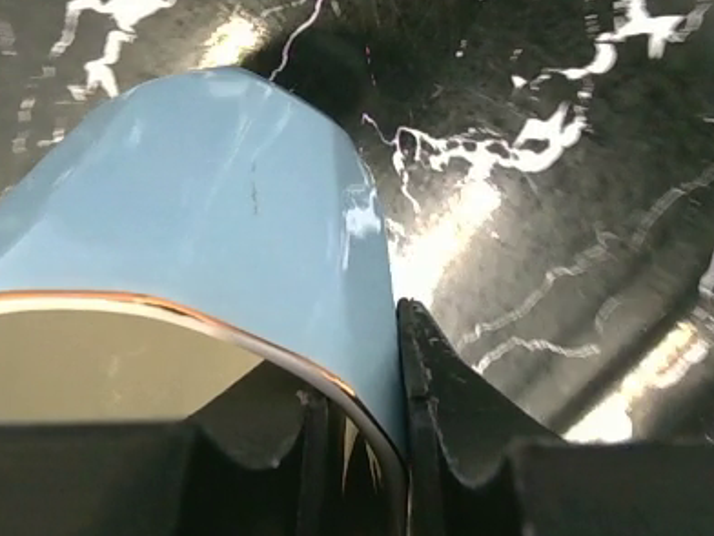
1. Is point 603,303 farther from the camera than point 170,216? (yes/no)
yes
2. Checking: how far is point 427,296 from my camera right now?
26.5 cm
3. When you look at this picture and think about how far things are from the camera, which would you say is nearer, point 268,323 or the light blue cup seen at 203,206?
point 268,323
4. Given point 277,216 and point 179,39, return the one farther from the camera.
point 179,39
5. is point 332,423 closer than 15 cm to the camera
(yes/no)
yes
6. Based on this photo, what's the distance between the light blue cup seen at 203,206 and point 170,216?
0.6 cm
